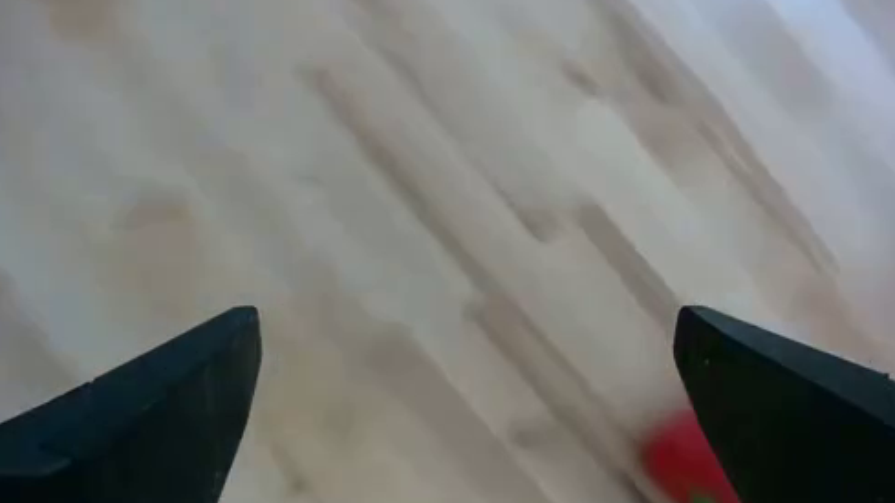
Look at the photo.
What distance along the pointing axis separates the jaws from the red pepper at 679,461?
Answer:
15.6 cm
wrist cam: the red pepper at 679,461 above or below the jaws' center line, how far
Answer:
Down 16.2 cm
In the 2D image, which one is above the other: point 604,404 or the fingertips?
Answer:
The fingertips
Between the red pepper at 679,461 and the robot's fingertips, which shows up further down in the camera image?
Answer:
The red pepper at 679,461
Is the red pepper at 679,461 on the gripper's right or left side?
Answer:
Right
